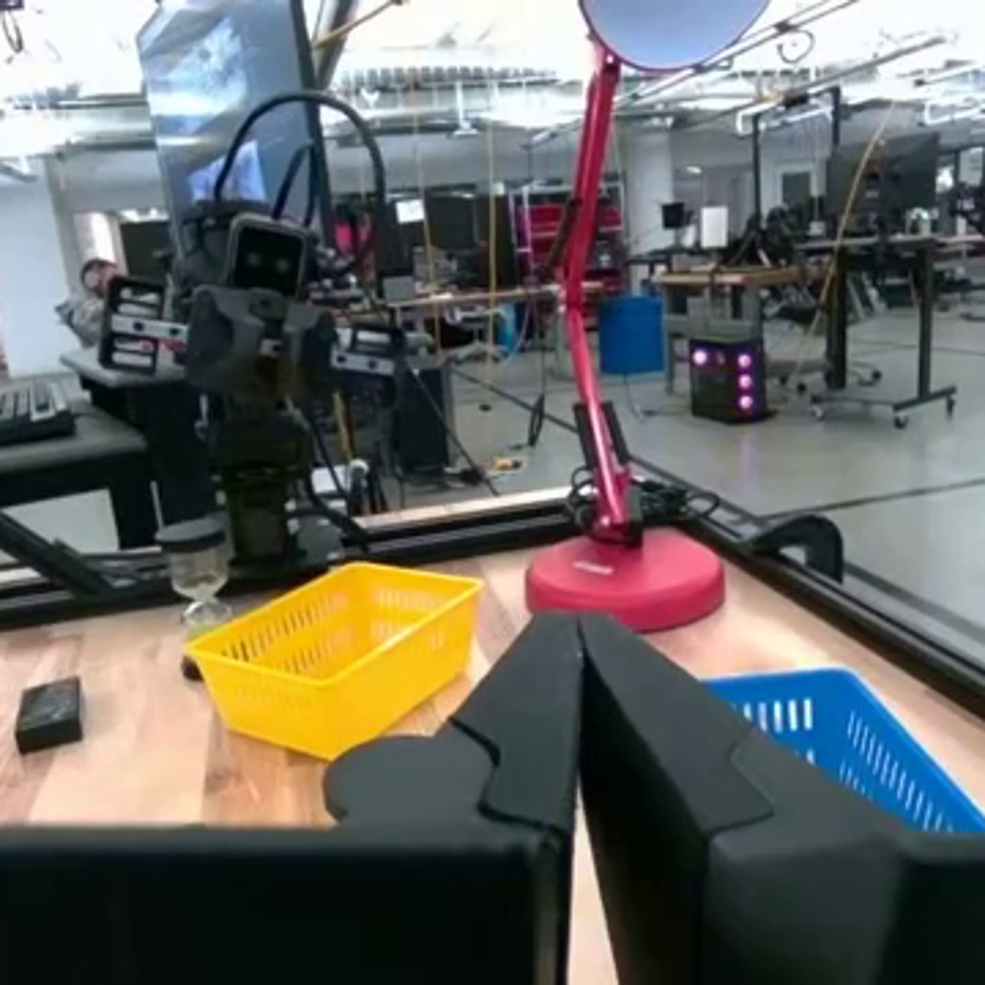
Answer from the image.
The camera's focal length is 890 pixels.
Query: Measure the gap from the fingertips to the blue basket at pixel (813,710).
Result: 339 mm
